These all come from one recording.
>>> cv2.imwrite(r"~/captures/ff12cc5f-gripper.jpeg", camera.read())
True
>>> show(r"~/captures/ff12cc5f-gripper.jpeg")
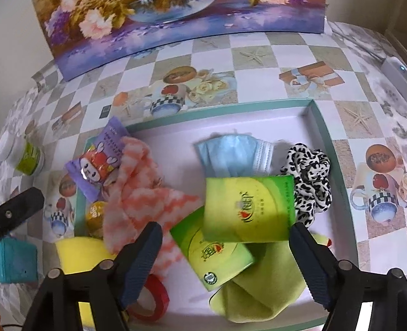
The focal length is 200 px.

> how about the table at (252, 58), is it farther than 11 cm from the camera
Yes
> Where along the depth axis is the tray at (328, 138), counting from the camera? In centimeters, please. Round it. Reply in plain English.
It's about 18 cm away.
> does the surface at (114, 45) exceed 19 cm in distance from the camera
Yes
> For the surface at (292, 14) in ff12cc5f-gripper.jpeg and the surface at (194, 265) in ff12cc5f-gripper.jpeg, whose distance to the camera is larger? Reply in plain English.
The surface at (292, 14) in ff12cc5f-gripper.jpeg sits farther back.
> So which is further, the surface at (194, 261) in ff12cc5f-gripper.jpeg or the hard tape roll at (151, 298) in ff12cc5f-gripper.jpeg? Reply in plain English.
That would be the hard tape roll at (151, 298) in ff12cc5f-gripper.jpeg.
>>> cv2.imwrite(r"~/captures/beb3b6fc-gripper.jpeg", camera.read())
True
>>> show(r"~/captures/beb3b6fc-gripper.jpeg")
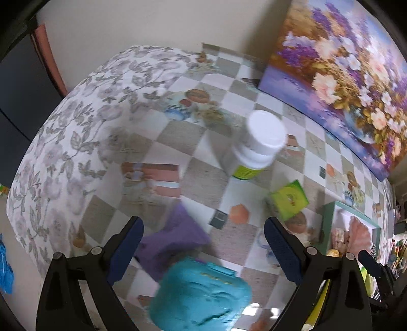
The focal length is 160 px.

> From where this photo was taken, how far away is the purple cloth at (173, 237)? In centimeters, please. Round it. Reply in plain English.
It's about 16 cm away.
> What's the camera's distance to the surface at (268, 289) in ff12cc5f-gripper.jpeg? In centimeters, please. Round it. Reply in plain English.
It's about 11 cm away.
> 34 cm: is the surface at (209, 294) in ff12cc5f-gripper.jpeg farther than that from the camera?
No
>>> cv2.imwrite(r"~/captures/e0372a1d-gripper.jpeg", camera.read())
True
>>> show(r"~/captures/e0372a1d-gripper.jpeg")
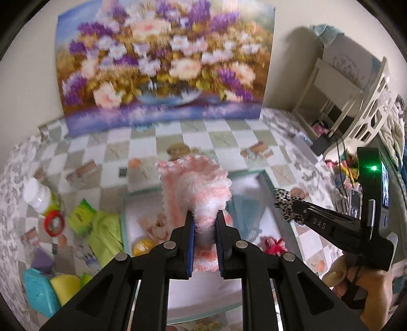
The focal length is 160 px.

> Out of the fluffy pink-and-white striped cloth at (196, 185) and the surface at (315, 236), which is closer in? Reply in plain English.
Looks like the fluffy pink-and-white striped cloth at (196, 185).
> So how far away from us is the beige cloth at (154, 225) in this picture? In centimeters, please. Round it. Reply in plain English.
The beige cloth at (154, 225) sits about 23 cm away.
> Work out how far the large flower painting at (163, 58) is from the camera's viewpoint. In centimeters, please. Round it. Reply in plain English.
I'd say 28 cm.
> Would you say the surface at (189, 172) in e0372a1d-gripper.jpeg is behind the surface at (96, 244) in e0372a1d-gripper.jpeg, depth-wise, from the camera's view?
No
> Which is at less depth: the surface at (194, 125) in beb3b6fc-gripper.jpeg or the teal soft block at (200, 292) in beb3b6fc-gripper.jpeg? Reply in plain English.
The teal soft block at (200, 292) in beb3b6fc-gripper.jpeg is closest.
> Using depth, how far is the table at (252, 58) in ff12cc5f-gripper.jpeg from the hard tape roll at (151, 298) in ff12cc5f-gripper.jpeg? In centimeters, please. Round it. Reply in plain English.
They're about 35 cm apart.
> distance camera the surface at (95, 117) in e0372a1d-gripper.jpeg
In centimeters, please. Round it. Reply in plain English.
The camera is 33 cm from the surface at (95, 117) in e0372a1d-gripper.jpeg.
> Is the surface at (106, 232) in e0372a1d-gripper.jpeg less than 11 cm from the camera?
No
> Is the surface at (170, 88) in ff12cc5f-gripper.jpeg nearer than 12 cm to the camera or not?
No
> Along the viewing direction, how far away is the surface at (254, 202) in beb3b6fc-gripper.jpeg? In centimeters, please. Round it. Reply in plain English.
Roughly 22 cm.
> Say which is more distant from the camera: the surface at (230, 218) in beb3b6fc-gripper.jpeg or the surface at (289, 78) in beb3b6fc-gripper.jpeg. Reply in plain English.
My answer is the surface at (289, 78) in beb3b6fc-gripper.jpeg.
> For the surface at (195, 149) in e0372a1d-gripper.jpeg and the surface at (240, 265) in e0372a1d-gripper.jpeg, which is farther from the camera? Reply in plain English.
The surface at (195, 149) in e0372a1d-gripper.jpeg lies farther out.
